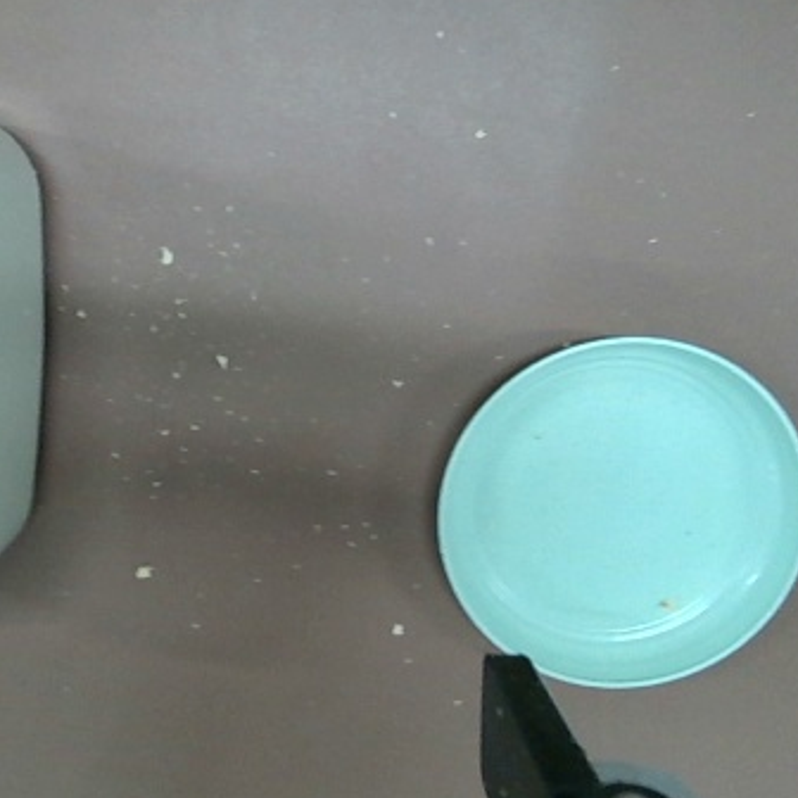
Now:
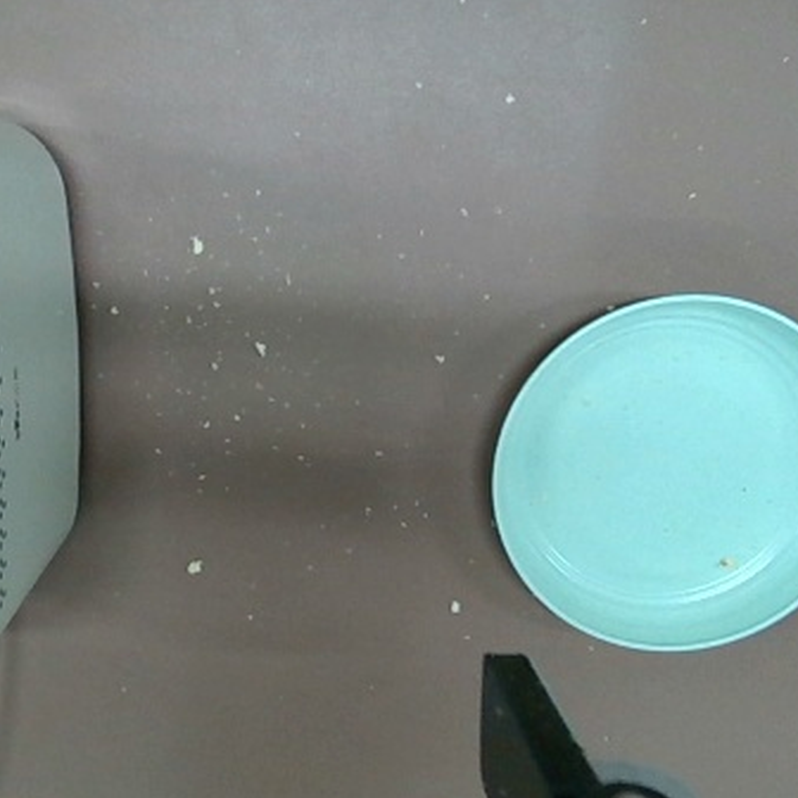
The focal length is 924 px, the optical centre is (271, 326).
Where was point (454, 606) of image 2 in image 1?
[397, 629]
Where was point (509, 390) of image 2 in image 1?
[462, 419]
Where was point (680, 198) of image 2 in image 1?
[641, 242]
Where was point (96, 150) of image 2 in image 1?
[74, 156]
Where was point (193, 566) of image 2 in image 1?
[142, 571]
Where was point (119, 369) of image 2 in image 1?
[83, 372]
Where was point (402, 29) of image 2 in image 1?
[380, 59]
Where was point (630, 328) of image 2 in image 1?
[585, 366]
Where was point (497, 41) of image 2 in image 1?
[471, 77]
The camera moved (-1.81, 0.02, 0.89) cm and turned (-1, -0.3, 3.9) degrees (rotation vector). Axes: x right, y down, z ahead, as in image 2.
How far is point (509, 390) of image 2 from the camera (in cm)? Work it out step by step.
Same point in image 1: (462, 419)
Lens distortion: small
Corrected for the turn = (462, 419) rotated by (1, 0.3, -3.9) degrees = (472, 389)
Disparity in x = 472 - 509 = -37 px
Pixels from centre = 472 - 271 = 201 px
Depth = (focal length · move right - pixels from centre · move ahead) / disparity = (924 · (-1.81) - 201 · 0.89) / (-37) = (-1672.44 - 178.89) / (-37) = -1851.33 / (-37) = 50.0 cm
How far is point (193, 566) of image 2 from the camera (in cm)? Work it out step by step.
Same point in image 1: (142, 571)
Lens distortion: small
Corrected for the turn = (142, 571) rotated by (1, 0.3, -3.9) degrees = (164, 562)
Disparity in x = 164 - 193 = -29 px
Pixels from centre = 164 - 271 = -107 px
Depth = (focal length · move right - pixels from centre · move ahead) / disparity = (924 · (-1.81) - (-107) · 0.89) / (-29) = (-1672.44 - (-95.23)) / (-29) = -1577.21 / (-29) = 54.4 cm
